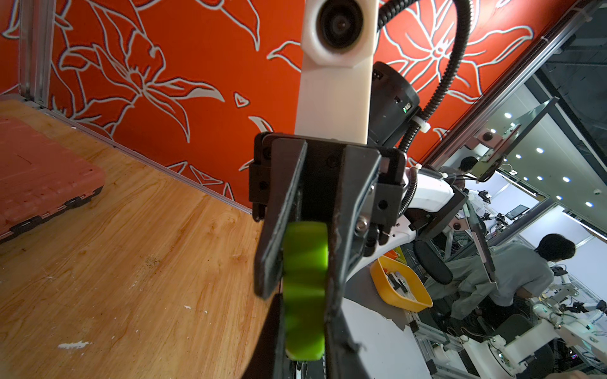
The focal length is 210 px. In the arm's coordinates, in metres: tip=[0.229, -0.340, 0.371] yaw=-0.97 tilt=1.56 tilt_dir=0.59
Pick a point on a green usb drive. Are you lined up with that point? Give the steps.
Green usb drive: pixel (305, 282)
Going straight down, the gripper lands at: (307, 303)
Gap right in the picture ≈ -0.009 m
Gap up in the picture ≈ -0.003 m
Picture right, in the arm's axes = (cos(yaw), sin(yaw)) = (cos(-0.97), sin(-0.97)) = (0.565, -0.825)
Picture up, in the arm's axes = (-sin(yaw), cos(yaw)) = (0.825, 0.565)
Move = gap right * picture right + gap up * picture up = -0.009 * (0.565, -0.825) + (-0.003) * (0.825, 0.565) = (-0.008, 0.006) m
Goal = tip + move = (0.229, -0.340) + (-0.008, 0.006) = (0.221, -0.334) m
Distance to move = sqrt((-0.008)^2 + 0.006^2) = 0.010 m
Lined up (within 0.02 m)? 0.010 < 0.02, so yes
